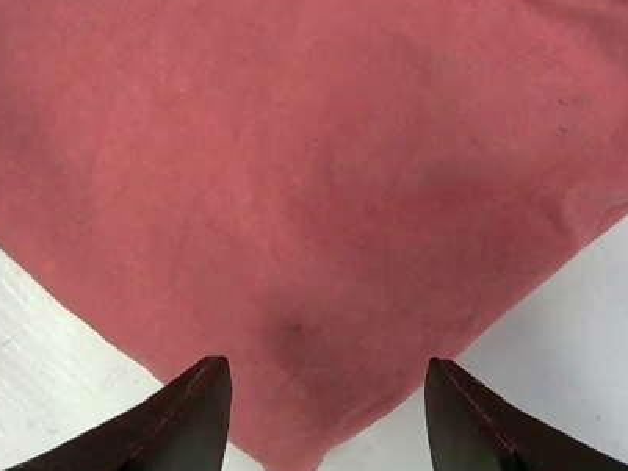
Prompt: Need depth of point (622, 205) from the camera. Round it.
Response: Maybe 7 inches.

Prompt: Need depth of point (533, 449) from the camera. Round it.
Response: Maybe 3 inches.

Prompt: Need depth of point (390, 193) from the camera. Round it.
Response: Maybe 7 inches.

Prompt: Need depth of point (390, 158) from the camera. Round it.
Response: Maybe 7 inches.

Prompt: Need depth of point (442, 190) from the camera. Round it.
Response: Maybe 7 inches.

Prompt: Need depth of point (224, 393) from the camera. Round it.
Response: Maybe 6 inches.

